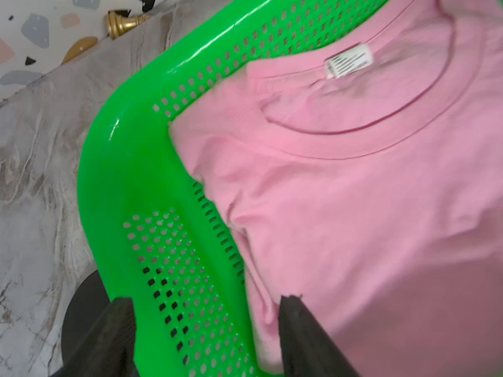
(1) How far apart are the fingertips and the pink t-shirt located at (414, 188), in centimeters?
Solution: approx. 17.4cm
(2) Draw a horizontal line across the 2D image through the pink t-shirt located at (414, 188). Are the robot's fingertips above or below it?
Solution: below
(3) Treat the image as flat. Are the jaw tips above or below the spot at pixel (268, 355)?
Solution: above
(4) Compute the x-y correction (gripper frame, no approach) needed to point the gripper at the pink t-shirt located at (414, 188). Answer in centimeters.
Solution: 14.0cm to the right / 2.4cm down
